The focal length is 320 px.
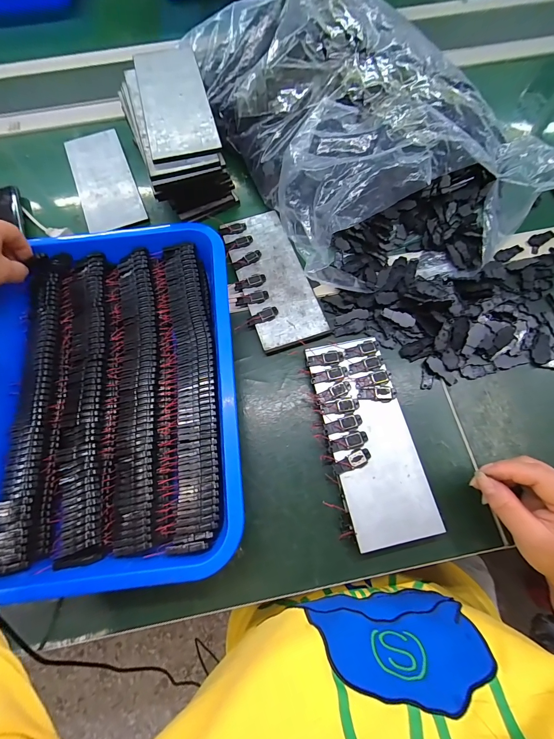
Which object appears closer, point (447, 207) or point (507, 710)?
point (507, 710)

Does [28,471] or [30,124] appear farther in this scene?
[30,124]

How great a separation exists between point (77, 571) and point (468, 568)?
1.593ft

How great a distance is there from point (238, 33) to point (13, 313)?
47.0cm

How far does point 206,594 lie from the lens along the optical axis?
11.32 inches

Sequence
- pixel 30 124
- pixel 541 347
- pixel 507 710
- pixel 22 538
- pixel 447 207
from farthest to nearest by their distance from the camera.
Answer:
pixel 30 124, pixel 447 207, pixel 541 347, pixel 22 538, pixel 507 710

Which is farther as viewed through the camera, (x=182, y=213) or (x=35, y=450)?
(x=182, y=213)

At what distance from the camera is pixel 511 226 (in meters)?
0.398

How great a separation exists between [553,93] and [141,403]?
3.179 feet

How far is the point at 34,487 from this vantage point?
0.296 meters

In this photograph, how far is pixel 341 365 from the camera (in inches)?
13.47

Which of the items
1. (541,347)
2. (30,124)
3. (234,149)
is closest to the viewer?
(541,347)

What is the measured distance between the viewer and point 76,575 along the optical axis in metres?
0.265

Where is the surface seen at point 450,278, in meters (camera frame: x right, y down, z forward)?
(0.204, -0.106, 0.377)

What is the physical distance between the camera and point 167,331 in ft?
1.173

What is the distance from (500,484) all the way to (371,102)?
447 millimetres

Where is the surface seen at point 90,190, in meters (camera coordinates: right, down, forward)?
(-0.268, -0.257, 0.460)

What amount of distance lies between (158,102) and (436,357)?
1.493 feet

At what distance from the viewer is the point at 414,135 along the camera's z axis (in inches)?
13.99

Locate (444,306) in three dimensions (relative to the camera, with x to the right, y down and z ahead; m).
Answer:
(0.191, -0.072, 0.366)

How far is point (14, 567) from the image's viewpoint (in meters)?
0.273

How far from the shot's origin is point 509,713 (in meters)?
0.194

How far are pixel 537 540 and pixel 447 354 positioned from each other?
0.608ft
